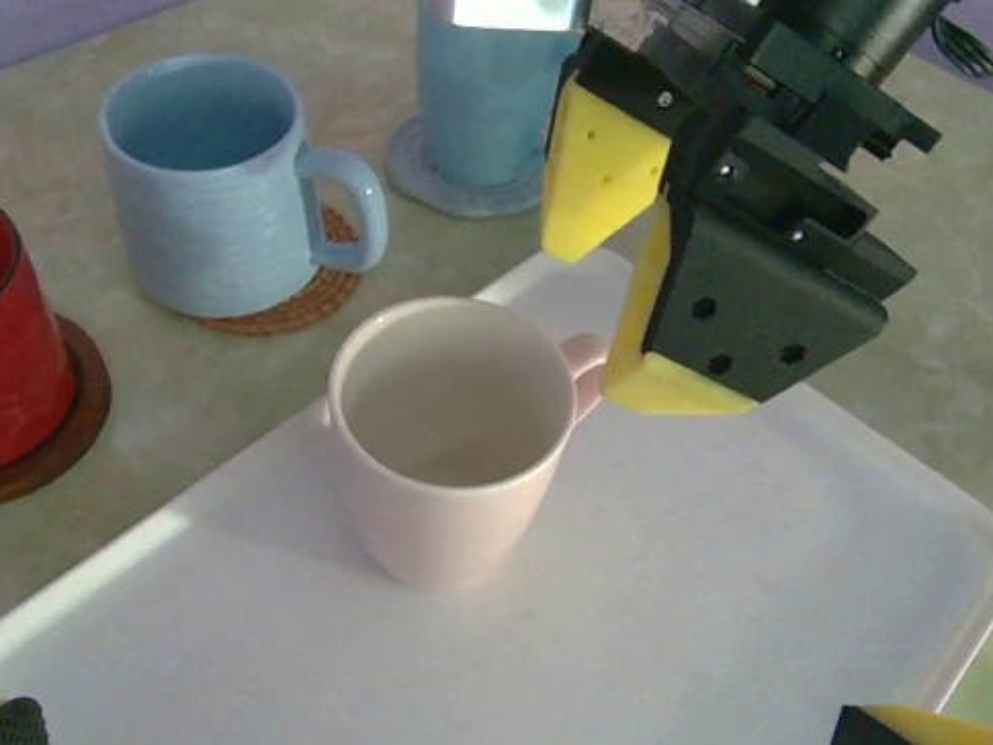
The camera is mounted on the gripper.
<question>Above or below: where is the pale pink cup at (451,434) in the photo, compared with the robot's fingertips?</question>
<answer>Above</answer>
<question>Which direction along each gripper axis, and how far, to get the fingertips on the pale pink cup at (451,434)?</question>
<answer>Right by 0.6 centimeters, down by 8.9 centimeters and forward by 22.5 centimeters</answer>
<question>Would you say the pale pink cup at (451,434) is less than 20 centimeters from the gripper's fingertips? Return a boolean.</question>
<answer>False</answer>
